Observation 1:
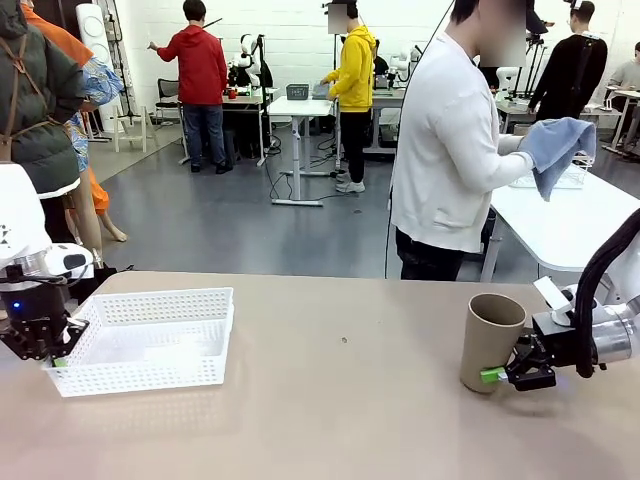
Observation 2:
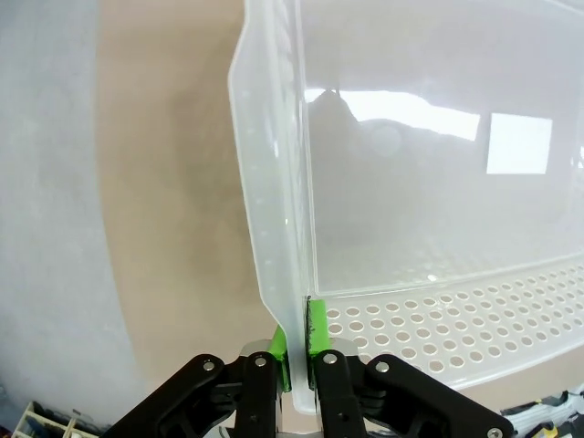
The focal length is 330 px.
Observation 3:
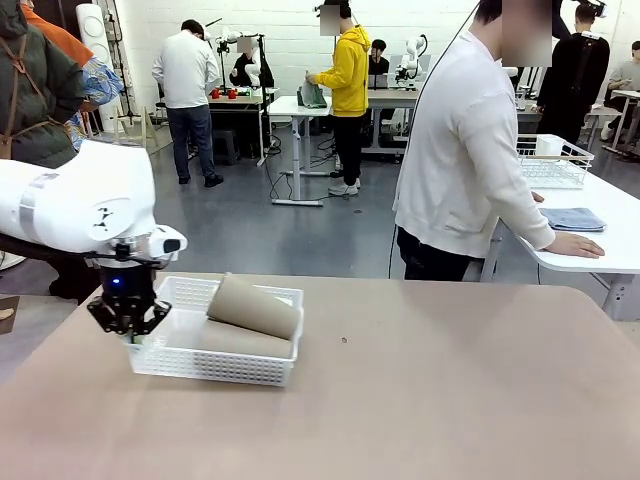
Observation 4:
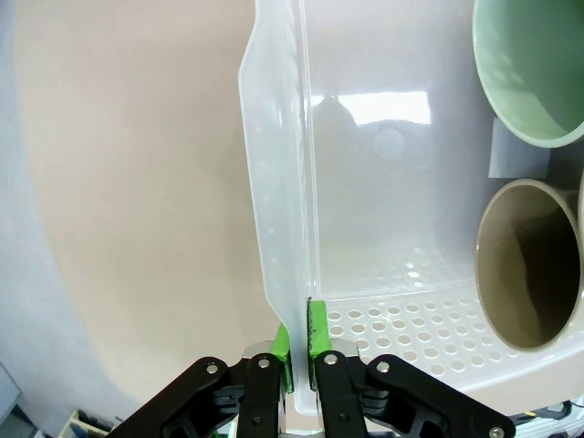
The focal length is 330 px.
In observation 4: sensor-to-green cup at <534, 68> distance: 5in
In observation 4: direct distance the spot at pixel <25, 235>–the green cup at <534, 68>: 76in
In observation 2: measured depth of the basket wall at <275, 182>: 4in
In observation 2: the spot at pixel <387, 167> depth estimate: 7in
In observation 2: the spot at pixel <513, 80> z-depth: 6in
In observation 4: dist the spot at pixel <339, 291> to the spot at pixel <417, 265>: 2in
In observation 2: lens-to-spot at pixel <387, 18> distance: 5in
